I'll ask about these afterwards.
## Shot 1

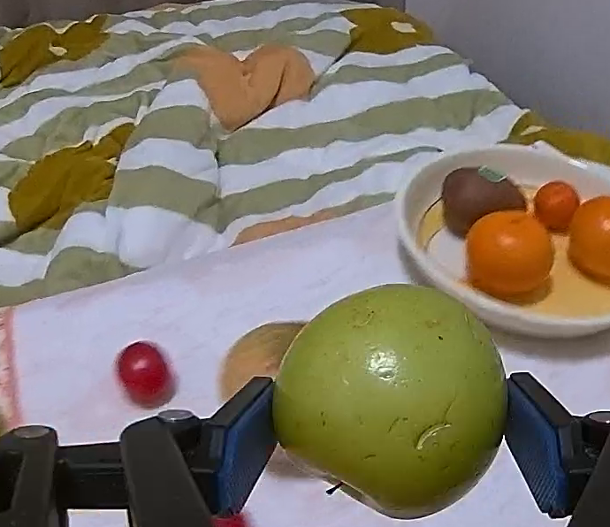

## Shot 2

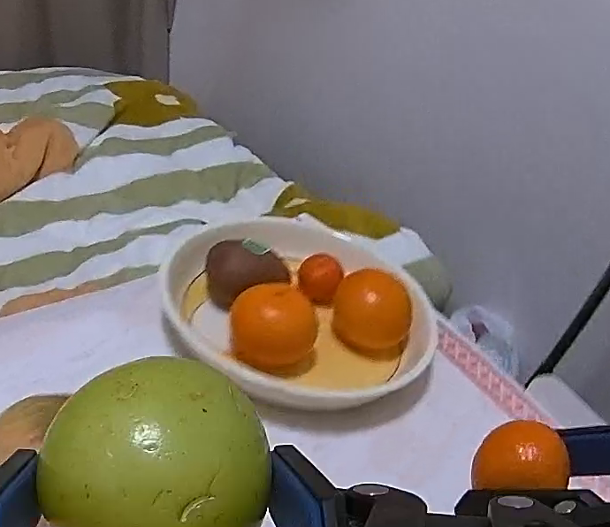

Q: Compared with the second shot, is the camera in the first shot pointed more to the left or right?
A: left
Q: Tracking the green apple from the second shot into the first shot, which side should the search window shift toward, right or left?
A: right
